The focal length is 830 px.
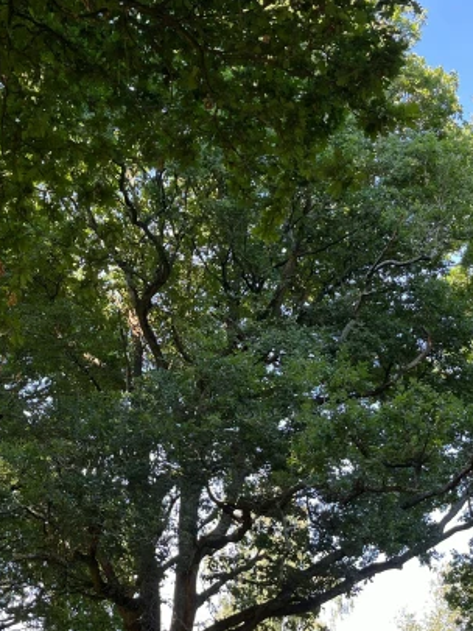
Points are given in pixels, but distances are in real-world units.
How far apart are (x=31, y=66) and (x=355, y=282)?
8.94 m

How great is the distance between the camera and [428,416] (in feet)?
32.9

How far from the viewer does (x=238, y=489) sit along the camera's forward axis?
1095cm

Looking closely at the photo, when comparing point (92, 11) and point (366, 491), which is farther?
point (366, 491)

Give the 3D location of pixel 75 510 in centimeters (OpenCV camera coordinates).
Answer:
(-198, 240, 996)

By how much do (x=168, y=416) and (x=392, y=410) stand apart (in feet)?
8.68

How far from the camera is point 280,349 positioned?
11050 millimetres

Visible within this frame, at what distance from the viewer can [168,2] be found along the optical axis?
4.01 m

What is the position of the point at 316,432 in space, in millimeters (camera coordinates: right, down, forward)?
(873, 1285, 9151)

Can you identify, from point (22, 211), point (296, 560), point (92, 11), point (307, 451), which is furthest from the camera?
point (296, 560)

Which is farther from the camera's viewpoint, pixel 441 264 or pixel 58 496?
pixel 441 264

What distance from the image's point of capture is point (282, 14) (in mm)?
4284

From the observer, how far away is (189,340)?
12763mm

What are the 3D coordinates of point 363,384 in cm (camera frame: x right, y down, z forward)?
(158, 87, 1054)

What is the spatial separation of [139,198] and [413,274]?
4505 millimetres

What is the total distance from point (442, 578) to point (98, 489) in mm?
6833

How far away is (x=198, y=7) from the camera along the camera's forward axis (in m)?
4.32

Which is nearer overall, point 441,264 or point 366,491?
point 366,491

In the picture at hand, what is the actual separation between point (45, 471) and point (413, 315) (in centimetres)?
584

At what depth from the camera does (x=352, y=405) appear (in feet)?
31.0

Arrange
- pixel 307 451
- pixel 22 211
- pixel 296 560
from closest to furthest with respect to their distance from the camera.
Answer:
pixel 22 211 < pixel 307 451 < pixel 296 560

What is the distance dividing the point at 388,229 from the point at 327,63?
8.24 meters

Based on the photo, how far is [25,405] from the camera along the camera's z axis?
456 inches
